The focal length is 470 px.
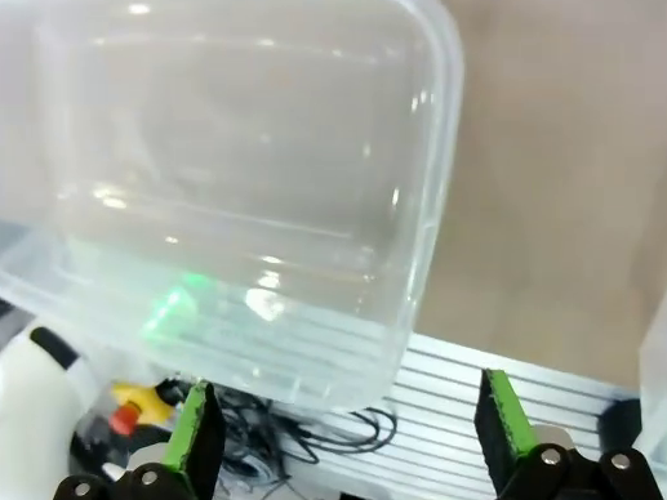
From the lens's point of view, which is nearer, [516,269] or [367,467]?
[516,269]

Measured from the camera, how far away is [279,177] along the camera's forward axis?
287 millimetres

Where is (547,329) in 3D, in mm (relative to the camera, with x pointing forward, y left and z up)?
(283, -141, -51)

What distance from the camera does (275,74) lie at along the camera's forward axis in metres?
0.255

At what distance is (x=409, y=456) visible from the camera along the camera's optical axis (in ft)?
1.968

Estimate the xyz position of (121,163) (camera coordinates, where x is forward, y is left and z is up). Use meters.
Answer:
(0.317, 0.155, 0.065)

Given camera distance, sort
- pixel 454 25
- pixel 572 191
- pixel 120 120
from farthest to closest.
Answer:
1. pixel 120 120
2. pixel 572 191
3. pixel 454 25

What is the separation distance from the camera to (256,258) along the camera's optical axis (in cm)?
32.3

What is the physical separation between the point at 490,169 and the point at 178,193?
206 mm

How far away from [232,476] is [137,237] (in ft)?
1.670

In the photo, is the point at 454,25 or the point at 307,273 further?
the point at 307,273

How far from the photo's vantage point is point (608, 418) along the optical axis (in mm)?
461

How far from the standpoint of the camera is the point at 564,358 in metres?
0.291

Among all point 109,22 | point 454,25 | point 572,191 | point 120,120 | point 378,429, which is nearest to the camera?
point 454,25

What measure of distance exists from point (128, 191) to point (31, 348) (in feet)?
0.679

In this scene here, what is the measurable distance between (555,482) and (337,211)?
21.8 centimetres

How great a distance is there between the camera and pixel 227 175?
29.7 centimetres

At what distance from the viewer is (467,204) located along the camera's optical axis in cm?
26.0

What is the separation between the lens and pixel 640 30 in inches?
7.18

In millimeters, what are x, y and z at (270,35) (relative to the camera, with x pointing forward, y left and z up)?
(244, 35, 121)

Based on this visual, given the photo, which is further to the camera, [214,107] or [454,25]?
[214,107]

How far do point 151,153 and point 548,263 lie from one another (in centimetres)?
27.0

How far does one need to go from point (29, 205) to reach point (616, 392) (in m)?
0.646
